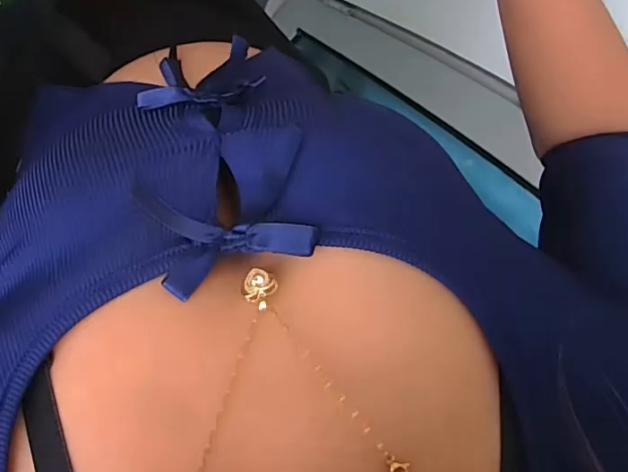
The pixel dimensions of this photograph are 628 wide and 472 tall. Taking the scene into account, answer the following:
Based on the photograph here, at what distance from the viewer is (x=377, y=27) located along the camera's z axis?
1030 millimetres

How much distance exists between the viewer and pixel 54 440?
0.162 metres

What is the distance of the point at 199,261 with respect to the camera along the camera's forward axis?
19.3 cm

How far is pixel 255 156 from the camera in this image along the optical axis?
21.4 centimetres

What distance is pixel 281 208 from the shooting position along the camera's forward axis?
204 mm

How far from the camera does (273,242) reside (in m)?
0.197

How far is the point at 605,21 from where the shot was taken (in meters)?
0.279
